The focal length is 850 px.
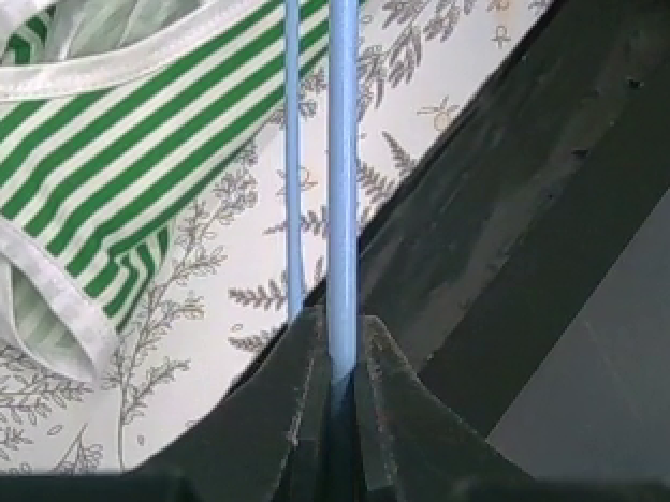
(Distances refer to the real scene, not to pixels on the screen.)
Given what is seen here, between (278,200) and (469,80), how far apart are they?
10.7cm

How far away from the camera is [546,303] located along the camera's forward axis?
0.420 meters

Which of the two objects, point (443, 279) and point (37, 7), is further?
point (443, 279)

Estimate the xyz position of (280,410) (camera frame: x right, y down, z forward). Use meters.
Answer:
(-0.006, 0.018, 0.096)

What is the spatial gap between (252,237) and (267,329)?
1.57 inches

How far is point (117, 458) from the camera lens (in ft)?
1.093

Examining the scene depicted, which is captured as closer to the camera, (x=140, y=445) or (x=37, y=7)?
(x=37, y=7)

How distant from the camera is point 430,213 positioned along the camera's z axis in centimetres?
38.2

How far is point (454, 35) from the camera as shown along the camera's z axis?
1.226 ft

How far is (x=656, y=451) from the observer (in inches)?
18.76

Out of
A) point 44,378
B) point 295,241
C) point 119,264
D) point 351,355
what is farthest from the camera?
point 295,241

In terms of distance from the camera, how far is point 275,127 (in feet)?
1.124

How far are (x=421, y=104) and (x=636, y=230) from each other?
15.0 cm

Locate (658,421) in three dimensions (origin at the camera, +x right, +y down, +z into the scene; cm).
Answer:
(18.3, 9.6, 47.4)

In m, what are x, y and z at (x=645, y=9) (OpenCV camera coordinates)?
(0.159, -0.124, 0.424)

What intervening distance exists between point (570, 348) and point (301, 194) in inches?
6.95

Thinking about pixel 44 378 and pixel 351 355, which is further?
pixel 44 378

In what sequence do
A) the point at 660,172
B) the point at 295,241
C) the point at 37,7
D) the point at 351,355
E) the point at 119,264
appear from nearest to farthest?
the point at 351,355 → the point at 37,7 → the point at 119,264 → the point at 295,241 → the point at 660,172

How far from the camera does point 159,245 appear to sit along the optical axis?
1.003ft

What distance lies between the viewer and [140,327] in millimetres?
330

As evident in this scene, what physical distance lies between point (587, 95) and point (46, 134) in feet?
0.863

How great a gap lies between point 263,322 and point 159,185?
0.087 meters

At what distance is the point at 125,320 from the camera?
29.1 centimetres
